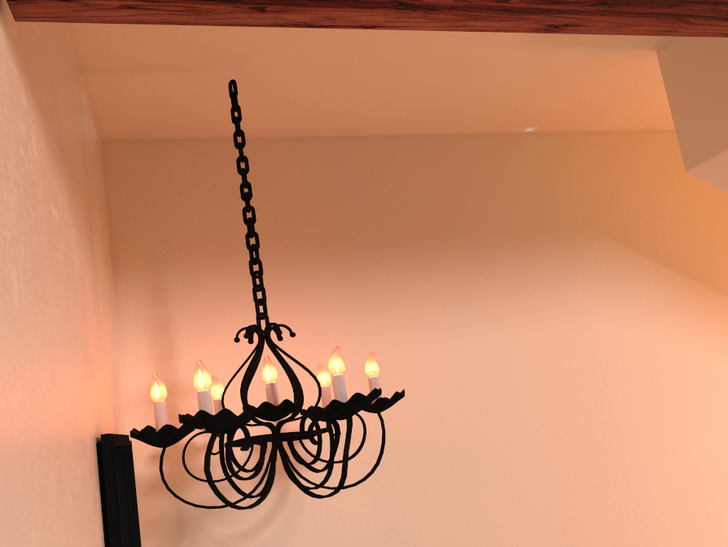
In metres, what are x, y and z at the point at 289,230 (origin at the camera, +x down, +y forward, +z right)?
(-0.13, 2.21, -0.23)

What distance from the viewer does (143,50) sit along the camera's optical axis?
1726 millimetres

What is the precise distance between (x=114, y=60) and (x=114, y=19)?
86cm

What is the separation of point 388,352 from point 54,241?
1.24m

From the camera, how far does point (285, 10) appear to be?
981 mm

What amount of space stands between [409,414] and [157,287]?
82 centimetres

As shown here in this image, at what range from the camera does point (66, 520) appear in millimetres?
949

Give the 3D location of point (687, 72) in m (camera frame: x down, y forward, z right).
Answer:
(-0.53, 1.91, 0.85)

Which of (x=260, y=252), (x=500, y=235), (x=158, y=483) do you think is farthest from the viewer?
(x=500, y=235)

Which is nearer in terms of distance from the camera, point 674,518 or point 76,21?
point 76,21

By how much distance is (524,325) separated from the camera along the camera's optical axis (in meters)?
2.31

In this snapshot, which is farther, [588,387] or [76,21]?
[588,387]

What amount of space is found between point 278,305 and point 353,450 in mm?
480

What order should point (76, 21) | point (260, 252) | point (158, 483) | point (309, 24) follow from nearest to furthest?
point (76, 21)
point (309, 24)
point (158, 483)
point (260, 252)

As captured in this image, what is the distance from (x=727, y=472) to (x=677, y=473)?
0.64ft

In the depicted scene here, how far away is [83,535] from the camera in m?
1.07

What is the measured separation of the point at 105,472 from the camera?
1320mm

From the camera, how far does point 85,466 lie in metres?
1.17

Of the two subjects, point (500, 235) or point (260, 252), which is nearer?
point (260, 252)

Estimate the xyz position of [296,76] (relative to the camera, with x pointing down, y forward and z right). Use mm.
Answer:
(-516, 1932, -178)

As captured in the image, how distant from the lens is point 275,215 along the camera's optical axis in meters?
2.22

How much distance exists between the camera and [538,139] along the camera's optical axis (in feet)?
8.24

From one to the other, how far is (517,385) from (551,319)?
25 centimetres
